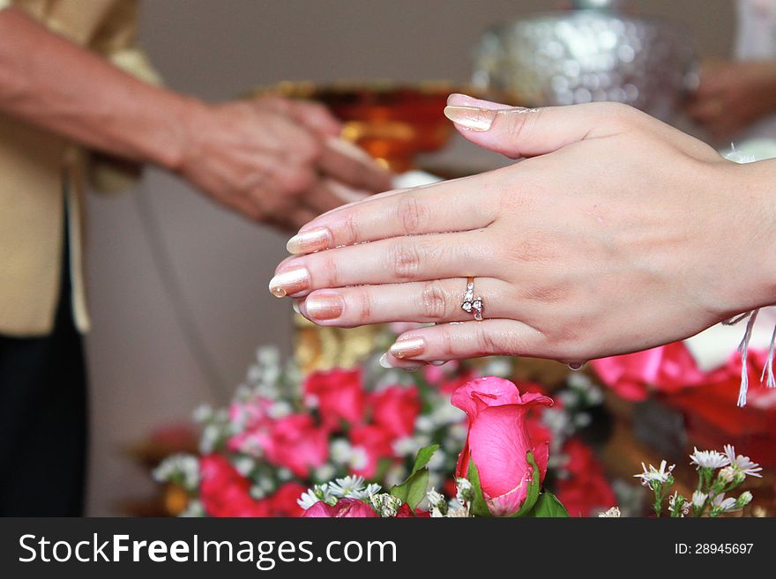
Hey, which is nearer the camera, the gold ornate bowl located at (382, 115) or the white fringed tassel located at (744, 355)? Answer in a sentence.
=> From the camera's viewpoint, the closer of the gold ornate bowl located at (382, 115) and the white fringed tassel located at (744, 355) is the white fringed tassel.
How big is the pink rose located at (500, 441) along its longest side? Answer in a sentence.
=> The maximum extent of the pink rose located at (500, 441) is roughly 2.0 in.
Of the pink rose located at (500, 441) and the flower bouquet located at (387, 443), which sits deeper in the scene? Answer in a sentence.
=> Measured from the camera, the farther of the pink rose located at (500, 441) and the flower bouquet located at (387, 443) is the flower bouquet.
